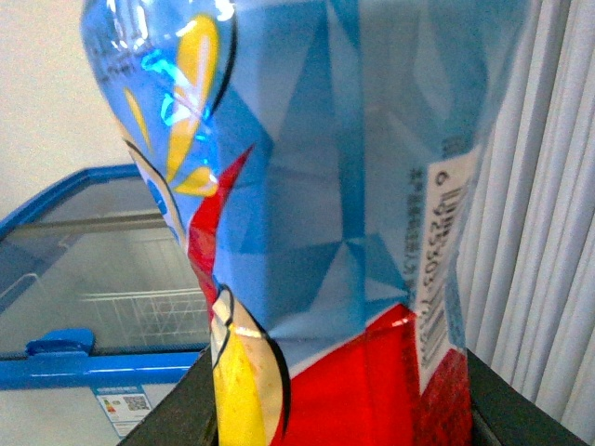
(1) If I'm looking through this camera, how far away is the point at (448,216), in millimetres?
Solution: Looks like 60 mm.
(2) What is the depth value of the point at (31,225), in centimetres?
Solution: I'd say 73.1 cm.
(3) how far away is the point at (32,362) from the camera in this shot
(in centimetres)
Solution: Approximately 47.7 cm.
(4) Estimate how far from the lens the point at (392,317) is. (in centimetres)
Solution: It's roughly 6.0 cm from the lens.
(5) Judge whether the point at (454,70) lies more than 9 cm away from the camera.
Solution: no
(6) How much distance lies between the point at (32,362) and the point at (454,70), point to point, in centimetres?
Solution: Estimated: 59.6 cm.
